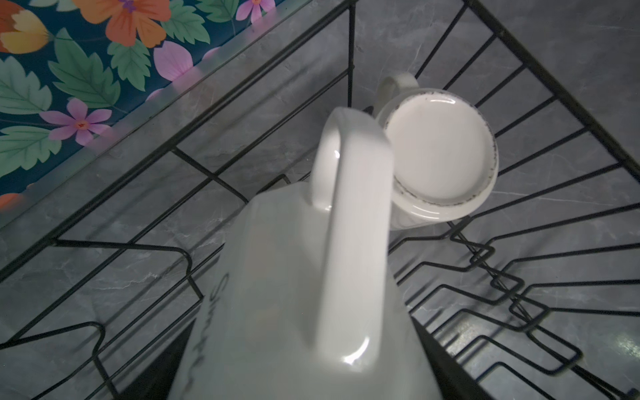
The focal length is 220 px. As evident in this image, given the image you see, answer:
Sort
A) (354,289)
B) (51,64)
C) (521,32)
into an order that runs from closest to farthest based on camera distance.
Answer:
(354,289) < (51,64) < (521,32)

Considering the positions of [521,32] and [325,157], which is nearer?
[325,157]

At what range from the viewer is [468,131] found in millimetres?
126

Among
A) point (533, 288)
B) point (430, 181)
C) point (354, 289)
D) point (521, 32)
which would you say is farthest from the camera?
point (521, 32)

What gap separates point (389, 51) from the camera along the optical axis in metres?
0.266

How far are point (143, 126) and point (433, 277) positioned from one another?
13.90 inches

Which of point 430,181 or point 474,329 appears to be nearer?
point 430,181

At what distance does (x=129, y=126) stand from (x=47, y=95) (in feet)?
0.212

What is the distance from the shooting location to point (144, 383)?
62 mm

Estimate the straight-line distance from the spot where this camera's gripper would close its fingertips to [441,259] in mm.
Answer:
190

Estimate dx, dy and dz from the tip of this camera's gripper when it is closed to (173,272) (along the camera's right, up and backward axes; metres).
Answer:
(-0.140, -0.018, -0.135)

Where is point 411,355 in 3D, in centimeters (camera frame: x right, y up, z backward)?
(2.8, -3.9, -6.1)

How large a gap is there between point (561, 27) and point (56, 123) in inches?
22.85

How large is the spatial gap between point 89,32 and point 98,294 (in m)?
0.234

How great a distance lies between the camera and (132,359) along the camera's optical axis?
218mm

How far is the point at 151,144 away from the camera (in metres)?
0.252

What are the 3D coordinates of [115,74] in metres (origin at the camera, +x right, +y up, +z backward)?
(-0.205, 0.126, -0.236)

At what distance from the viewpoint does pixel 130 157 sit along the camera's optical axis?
250mm

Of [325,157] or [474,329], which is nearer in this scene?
[325,157]

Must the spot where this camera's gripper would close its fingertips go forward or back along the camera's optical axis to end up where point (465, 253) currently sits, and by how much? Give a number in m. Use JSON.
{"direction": "forward", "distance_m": 0.135}

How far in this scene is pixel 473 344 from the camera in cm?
21.8

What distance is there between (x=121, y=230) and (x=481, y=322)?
38.2cm

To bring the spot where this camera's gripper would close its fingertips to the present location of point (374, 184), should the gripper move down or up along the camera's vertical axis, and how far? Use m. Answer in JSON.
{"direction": "up", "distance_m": 0.055}

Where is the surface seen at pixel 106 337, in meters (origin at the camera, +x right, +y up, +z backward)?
(-0.203, -0.128, -0.223)

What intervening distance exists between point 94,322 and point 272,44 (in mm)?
340

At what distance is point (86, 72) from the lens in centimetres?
22.0

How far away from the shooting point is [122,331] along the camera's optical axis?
217 millimetres
